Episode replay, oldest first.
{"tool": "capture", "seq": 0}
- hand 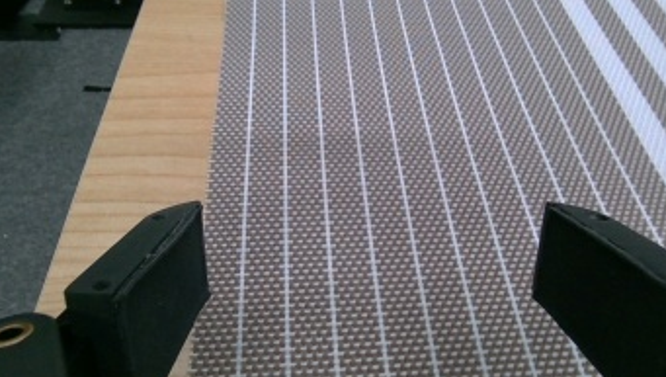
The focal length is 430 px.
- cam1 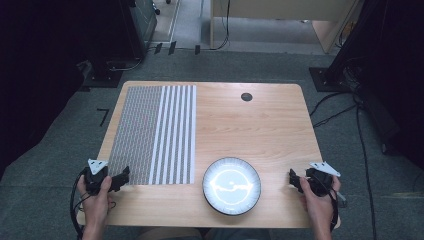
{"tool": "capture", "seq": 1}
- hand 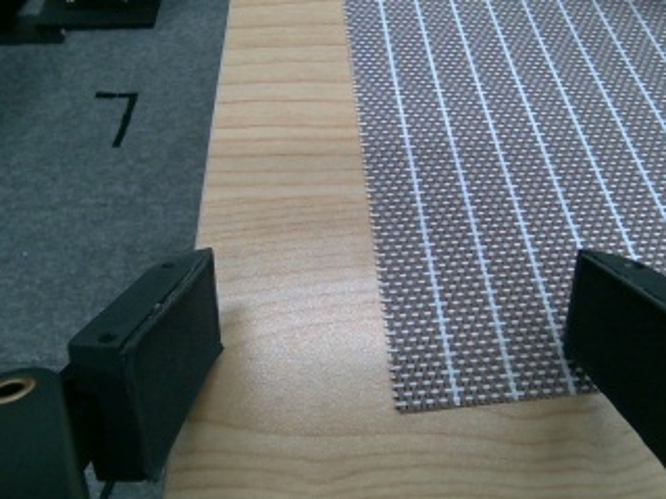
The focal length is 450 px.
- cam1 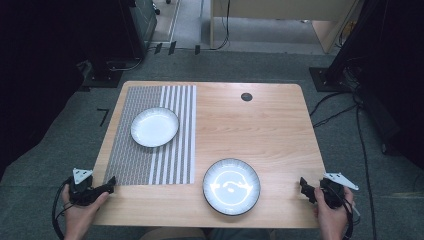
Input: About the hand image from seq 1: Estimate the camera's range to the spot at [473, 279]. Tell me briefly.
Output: That's 0.107 meters.
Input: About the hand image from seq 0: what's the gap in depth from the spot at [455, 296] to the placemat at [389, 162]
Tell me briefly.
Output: The placemat at [389, 162] is 0.025 meters farther back.
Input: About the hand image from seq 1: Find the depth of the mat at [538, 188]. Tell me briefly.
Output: About 0.119 meters.
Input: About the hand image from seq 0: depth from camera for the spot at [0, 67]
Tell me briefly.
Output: Around 1.127 meters.
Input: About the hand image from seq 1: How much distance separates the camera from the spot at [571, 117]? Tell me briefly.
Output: Approximately 0.130 meters.
